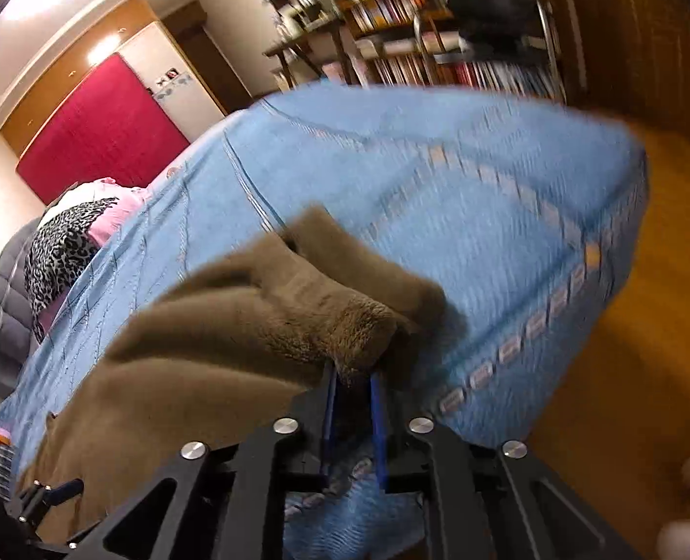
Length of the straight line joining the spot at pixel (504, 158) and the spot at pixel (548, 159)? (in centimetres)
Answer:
Approx. 2.9 cm
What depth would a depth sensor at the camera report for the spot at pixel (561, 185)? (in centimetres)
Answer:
Approx. 12.7 cm
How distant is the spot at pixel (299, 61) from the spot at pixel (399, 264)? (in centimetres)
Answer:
Approx. 359.6 cm
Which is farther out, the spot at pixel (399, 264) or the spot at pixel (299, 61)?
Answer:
The spot at pixel (299, 61)
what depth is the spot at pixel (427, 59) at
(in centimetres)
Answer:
Approx. 158.1 cm
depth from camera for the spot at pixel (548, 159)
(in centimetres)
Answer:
Approx. 14.1 cm
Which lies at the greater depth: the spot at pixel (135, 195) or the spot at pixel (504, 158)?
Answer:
The spot at pixel (135, 195)
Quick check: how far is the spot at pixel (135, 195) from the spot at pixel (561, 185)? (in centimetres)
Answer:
Approx. 223.2 cm
